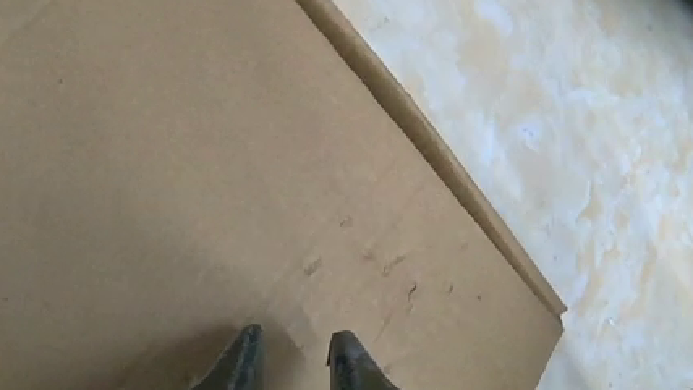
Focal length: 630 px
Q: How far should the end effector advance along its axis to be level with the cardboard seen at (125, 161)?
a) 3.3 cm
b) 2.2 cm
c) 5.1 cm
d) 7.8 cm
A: b)
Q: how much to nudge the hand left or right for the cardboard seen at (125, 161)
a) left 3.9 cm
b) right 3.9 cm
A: a)
